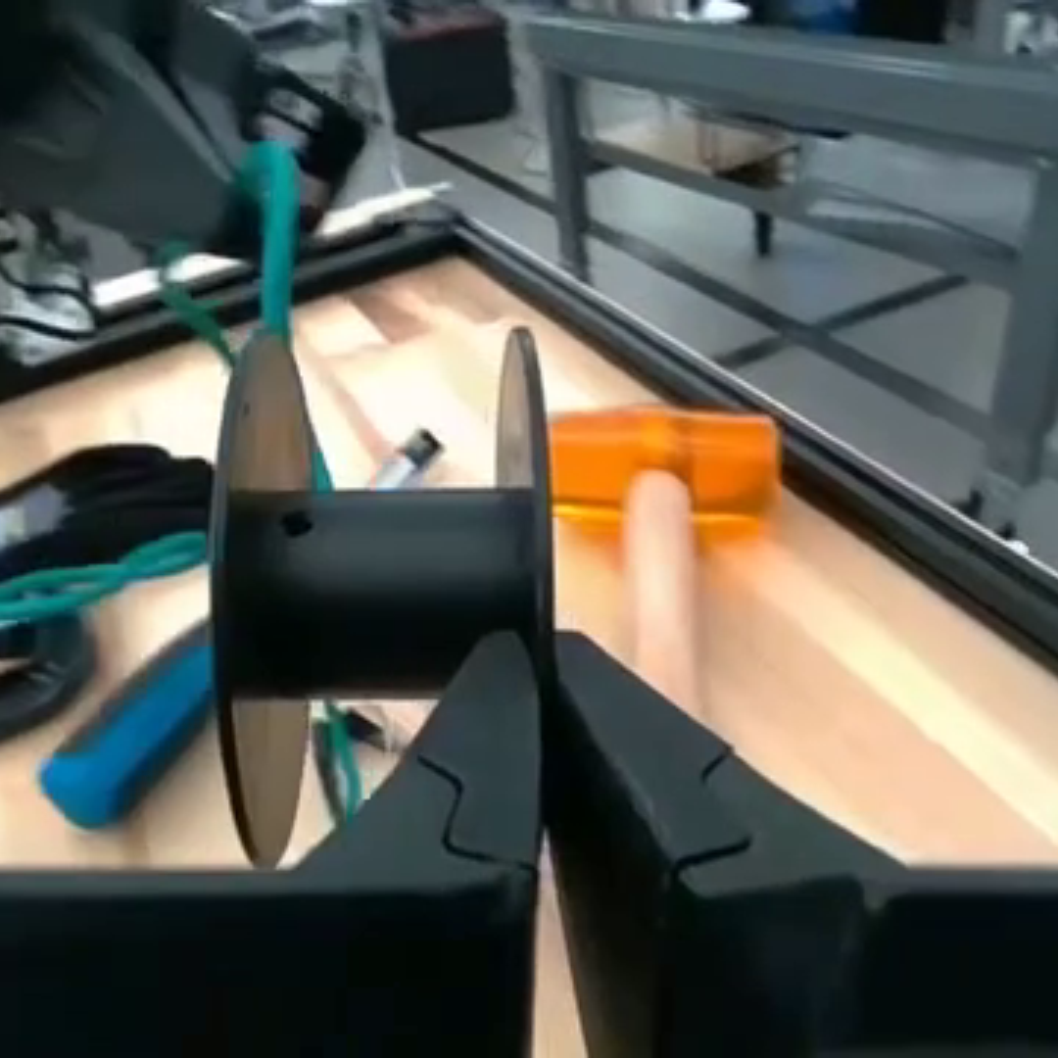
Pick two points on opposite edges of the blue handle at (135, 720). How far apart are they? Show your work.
Physical size ≈ 3.4 cm
Edge pixels: (111, 696), (176, 760)
Size in pixels = √((176 − 111)² + (760 − 696)²) = 91 px
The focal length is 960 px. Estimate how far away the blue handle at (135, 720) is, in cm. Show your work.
Depth = focal length × physical size / size in pixels = 960 × 3.4 / 91 = 35.9 cm
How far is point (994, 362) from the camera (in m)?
1.869
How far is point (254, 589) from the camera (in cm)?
12.0
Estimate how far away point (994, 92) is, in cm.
111.7
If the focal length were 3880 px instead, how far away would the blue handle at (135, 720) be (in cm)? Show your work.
Depth = focal length × physical size / size in pixels = 3880 × 3.4 / 91 = 145.0 cm
